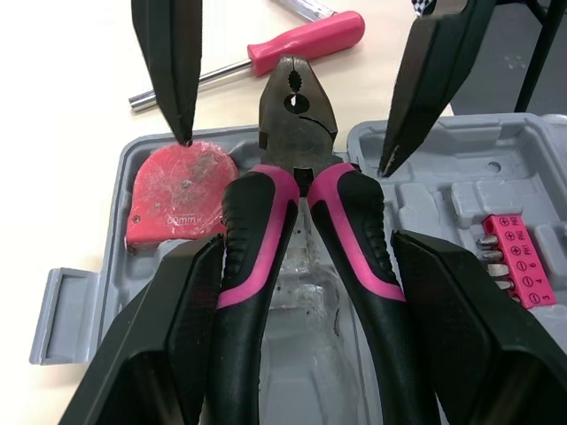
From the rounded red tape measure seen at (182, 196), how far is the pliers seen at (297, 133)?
83mm
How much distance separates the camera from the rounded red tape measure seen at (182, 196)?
188mm
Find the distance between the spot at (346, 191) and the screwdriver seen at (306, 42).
185mm
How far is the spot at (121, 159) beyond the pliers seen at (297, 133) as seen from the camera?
69mm
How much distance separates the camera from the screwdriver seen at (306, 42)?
244mm
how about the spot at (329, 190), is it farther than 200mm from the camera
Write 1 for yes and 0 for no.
0
